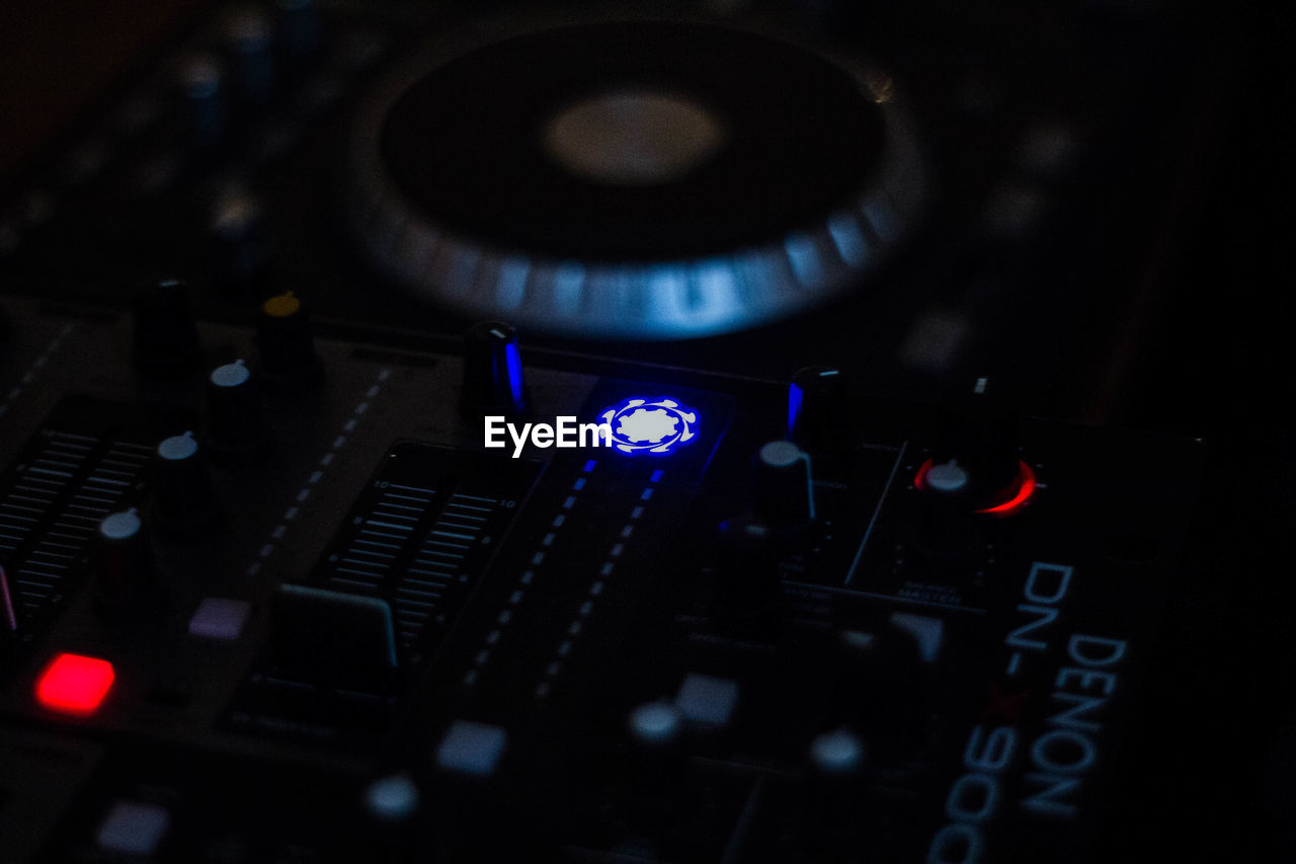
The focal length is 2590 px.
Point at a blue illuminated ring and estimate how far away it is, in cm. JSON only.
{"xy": [649, 424], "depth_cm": 58.4}
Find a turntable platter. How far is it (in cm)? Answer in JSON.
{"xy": [633, 180], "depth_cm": 67.2}
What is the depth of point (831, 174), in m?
0.675
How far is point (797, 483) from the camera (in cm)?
54.5
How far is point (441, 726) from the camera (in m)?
0.509
